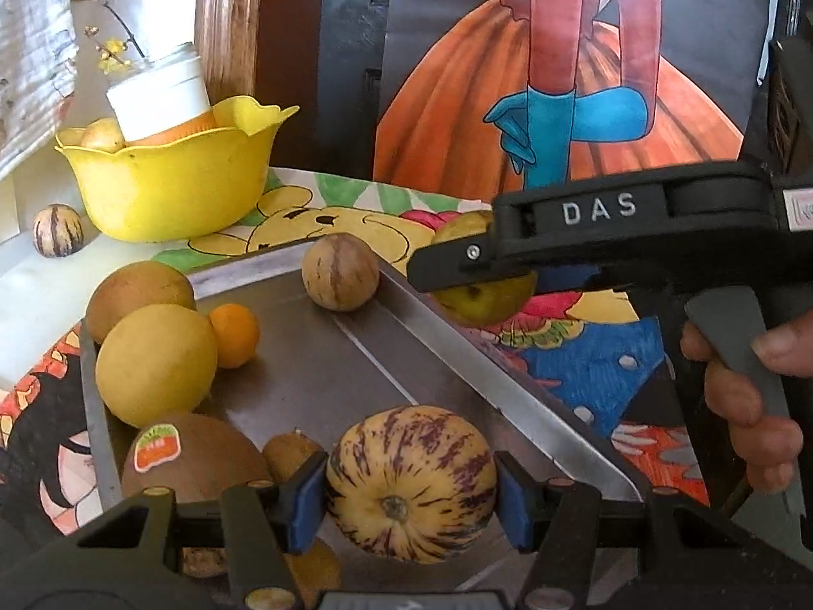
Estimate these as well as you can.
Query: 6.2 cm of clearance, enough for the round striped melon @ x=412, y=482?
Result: yes
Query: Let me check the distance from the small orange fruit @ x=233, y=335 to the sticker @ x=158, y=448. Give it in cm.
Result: roughly 9.9 cm
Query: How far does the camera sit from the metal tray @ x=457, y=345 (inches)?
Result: roughly 10.2 in
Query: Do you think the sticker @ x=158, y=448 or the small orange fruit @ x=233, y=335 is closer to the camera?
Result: the sticker
